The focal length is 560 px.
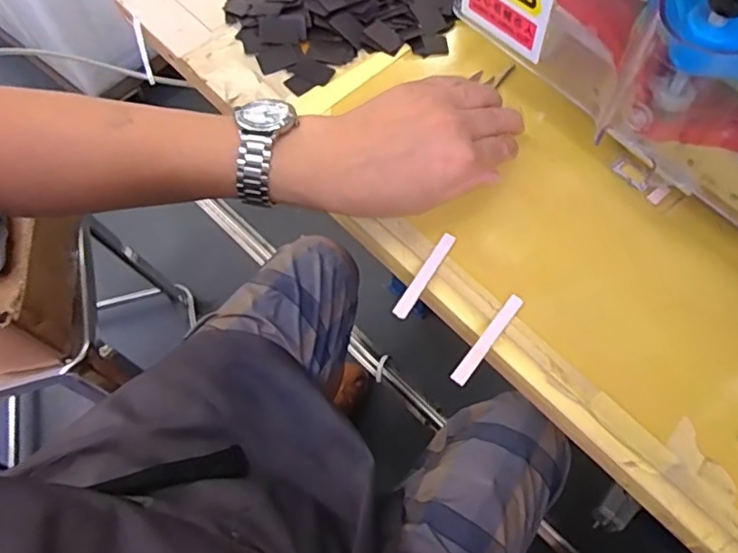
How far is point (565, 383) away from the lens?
0.380m

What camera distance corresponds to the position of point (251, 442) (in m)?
0.605

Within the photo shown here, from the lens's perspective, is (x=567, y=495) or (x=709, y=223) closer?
(x=709, y=223)

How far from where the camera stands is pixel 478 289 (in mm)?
412

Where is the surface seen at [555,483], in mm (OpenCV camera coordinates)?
(220, 242, 635)

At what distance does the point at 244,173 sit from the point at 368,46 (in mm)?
236

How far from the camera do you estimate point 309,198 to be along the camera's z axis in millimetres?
382

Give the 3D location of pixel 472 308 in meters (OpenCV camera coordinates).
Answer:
(0.078, 0.024, 0.412)

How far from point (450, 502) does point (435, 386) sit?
0.633m

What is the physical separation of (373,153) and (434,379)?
903mm

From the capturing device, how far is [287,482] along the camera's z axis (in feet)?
1.966

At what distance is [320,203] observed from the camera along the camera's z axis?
38.3 centimetres

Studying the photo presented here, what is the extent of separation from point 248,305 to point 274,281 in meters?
0.048

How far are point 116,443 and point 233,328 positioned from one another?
0.165 meters

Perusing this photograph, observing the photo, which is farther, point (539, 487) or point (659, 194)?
point (539, 487)

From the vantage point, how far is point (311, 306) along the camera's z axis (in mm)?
684

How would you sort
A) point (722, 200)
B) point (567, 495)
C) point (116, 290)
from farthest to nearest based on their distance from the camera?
point (116, 290) > point (567, 495) > point (722, 200)

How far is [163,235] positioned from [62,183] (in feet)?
3.200

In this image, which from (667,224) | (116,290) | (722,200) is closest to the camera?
(722,200)

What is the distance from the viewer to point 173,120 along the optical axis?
1.231 ft

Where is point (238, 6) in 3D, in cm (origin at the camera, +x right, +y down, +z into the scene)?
(-12.5, -26.2, 55.8)

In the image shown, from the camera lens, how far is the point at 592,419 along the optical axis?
1.212ft

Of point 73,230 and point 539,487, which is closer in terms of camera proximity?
point 539,487
